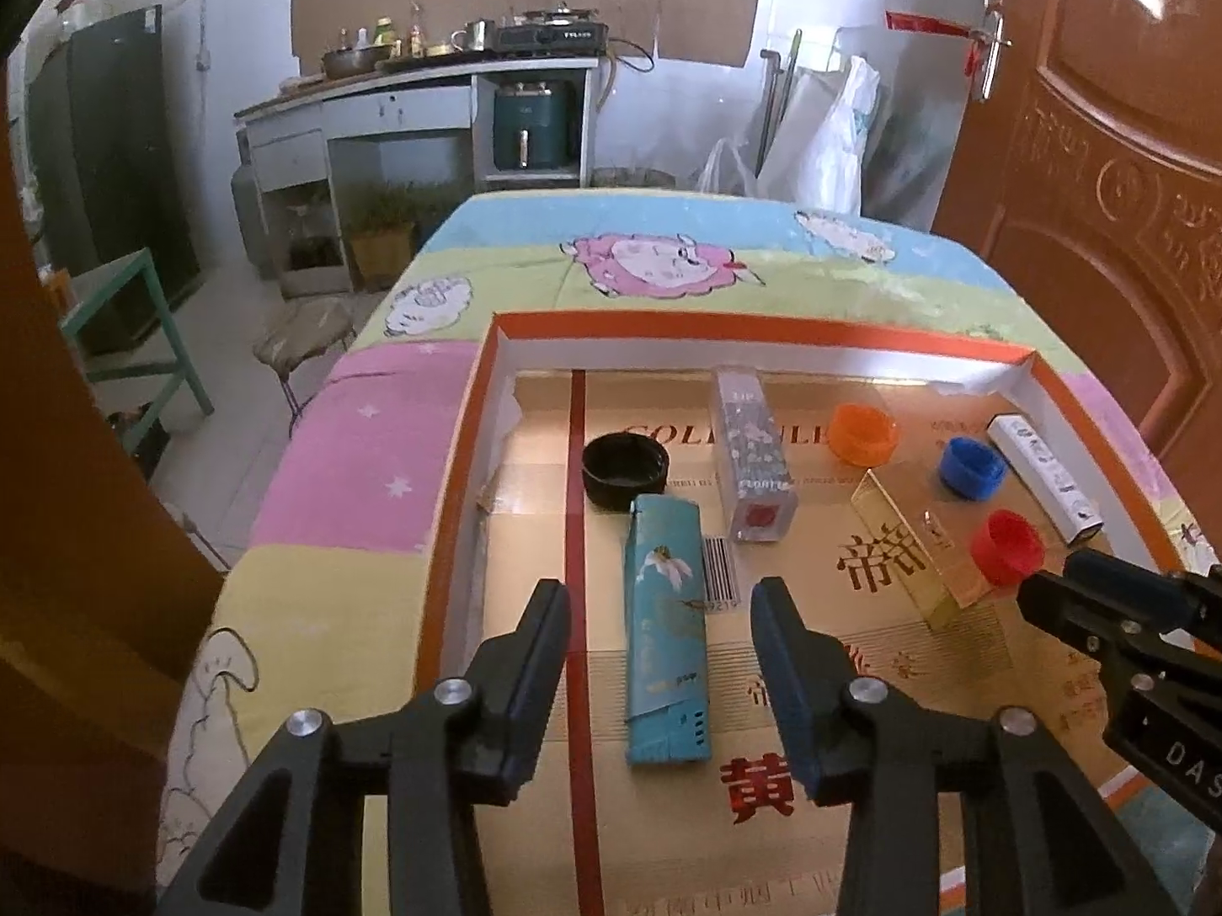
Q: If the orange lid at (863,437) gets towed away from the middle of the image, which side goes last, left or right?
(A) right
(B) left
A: (B) left
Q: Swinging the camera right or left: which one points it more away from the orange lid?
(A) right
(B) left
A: (B) left
